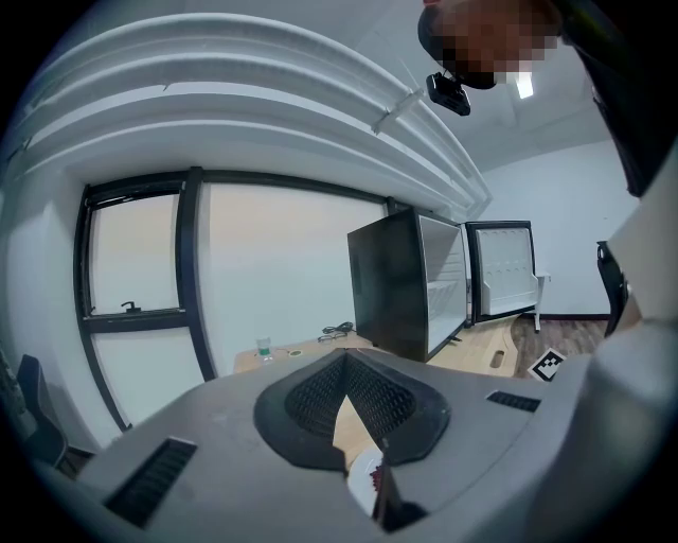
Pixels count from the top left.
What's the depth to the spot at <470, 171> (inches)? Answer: roughly 52.8 in
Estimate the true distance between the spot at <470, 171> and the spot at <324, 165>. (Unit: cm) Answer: roughly 167.3 cm
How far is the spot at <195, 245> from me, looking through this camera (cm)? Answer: roughly 70.9 cm
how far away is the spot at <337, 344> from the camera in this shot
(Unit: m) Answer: roughly 0.664 m
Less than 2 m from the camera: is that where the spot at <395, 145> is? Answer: yes
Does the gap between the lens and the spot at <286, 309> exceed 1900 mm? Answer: no
